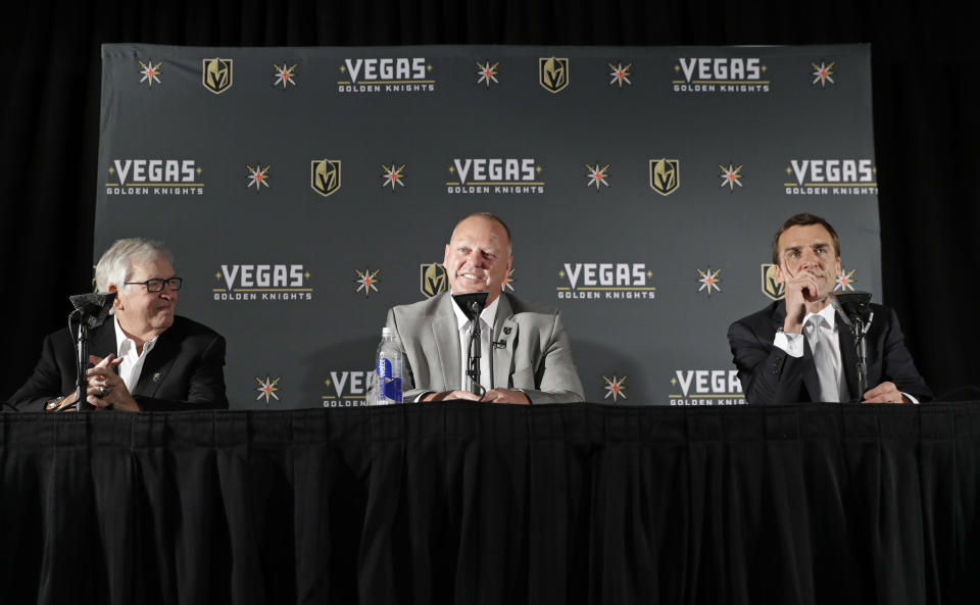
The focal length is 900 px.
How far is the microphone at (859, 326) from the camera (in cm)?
208.9
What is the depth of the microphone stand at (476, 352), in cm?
212.7
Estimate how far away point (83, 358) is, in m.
1.90
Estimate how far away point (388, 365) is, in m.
2.30
